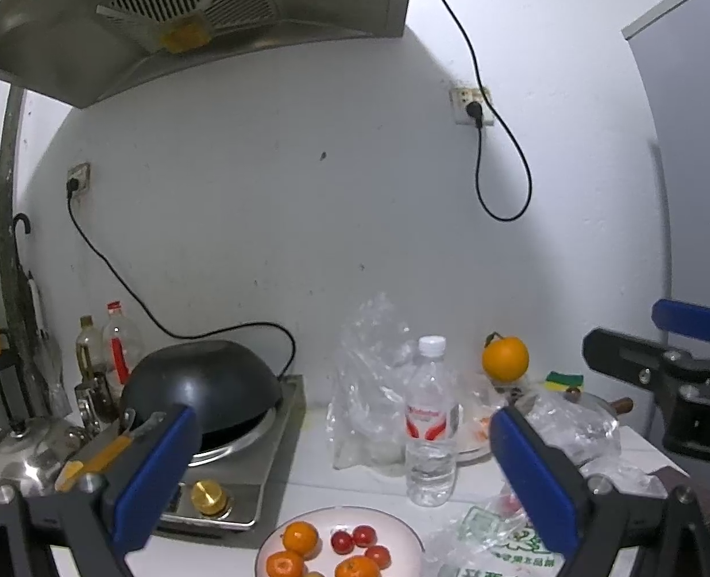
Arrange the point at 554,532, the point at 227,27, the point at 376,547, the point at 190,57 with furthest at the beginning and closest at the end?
the point at 190,57
the point at 227,27
the point at 376,547
the point at 554,532

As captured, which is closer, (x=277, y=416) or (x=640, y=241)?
(x=277, y=416)

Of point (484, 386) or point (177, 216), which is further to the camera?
point (177, 216)

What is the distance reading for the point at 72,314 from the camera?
0.74m

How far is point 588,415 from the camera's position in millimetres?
335

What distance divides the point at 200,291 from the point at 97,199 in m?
0.40

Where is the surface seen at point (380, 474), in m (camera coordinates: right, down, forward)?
(0.041, 0.279, 0.476)

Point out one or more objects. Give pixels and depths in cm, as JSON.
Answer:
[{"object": "round white plate", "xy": [400, 545], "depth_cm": 30.7}]

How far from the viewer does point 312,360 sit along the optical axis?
2.419 ft

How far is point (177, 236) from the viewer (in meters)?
0.71

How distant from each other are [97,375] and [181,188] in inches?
18.91

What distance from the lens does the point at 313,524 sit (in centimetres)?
34.6

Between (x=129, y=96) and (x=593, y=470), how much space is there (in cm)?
118.3

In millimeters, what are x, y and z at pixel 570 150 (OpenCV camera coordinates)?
(508, -332, 672)

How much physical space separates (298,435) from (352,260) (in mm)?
361

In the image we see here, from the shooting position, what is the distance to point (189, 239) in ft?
2.35

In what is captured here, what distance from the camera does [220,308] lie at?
0.73 metres

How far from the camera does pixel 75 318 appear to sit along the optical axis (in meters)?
0.74
